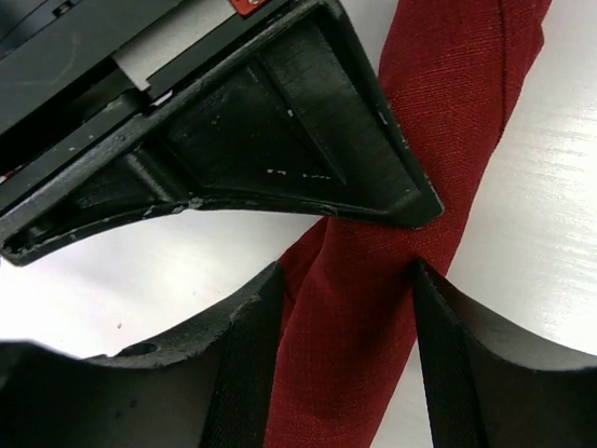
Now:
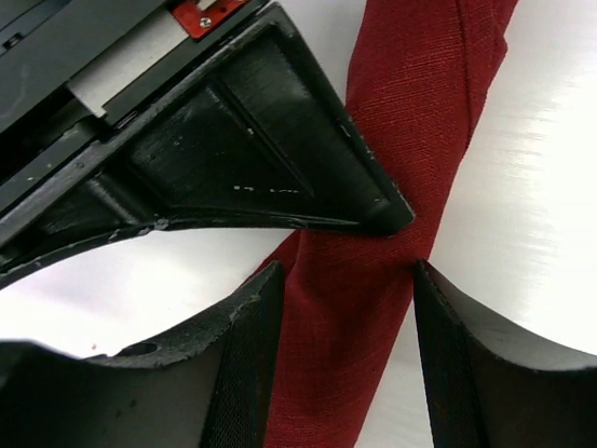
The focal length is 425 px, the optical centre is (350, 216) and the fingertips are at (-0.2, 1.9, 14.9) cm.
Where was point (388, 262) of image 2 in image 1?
[415, 255]
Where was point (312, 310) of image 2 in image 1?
[337, 300]
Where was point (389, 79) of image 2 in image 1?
[426, 68]
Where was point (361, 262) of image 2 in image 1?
[389, 254]
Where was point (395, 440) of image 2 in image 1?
[415, 439]
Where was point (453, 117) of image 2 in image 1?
[488, 109]
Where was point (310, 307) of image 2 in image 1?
[334, 297]
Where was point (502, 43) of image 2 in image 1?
[540, 35]
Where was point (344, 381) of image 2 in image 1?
[369, 372]
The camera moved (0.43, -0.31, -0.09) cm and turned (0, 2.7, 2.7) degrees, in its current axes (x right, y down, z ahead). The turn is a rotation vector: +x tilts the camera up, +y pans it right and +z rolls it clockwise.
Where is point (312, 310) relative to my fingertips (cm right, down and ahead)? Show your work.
Match in image 1: (337, 300)
Lens distortion: small
With the camera's turn undone = (337, 300) rotated by (0, -2.7, -2.7) degrees = (321, 301)
Parallax in x = 321 - 312 = 9 px, too small to triangulate
Estimated depth ~ 15.4 cm
Right of the camera = (x - centre x) * depth / focal length = (312 - 350) * 15.4 / 425 = -1.4 cm
Down from the camera = (y - centre y) * depth / focal length = (310 - 216) * 15.4 / 425 = 3.4 cm
Offset = (right, down, depth) - fingertips = (-1.4, 3.4, 15.4) - (-0.2, 1.9, 14.9) = (-1.2, 1.5, 0.5) cm
Between the fingers? maybe
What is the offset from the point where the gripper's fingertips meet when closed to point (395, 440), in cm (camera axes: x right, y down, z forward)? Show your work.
Match in image 1: (415, 439)
Lens distortion: small
With the camera's turn undone = (415, 439) rotated by (0, -2.7, -2.7) degrees = (405, 435)
Parallax in x = 405 - 395 = 10 px
Pixels from centre = 405 - 350 = 55 px
Depth = (focal length * move right - pixels from centre * move ahead) / parallax = (425 * 0.43 - 55 * (-0.09)) / 10 = (182.75 - (-4.95)) / 10 = 187.7 / 10 = 18.8 cm
Right of the camera = (x - centre x) * depth / focal length = (395 - 350) * 18.8 / 425 = 2.0 cm
Down from the camera = (y - centre y) * depth / focal length = (440 - 216) * 18.8 / 425 = 9.9 cm
Offset = (right, down, depth) - fingertips = (2.0, 9.9, 18.8) - (-0.2, 1.9, 14.9) = (2.2, 8.0, 3.9) cm
Between the fingers? no
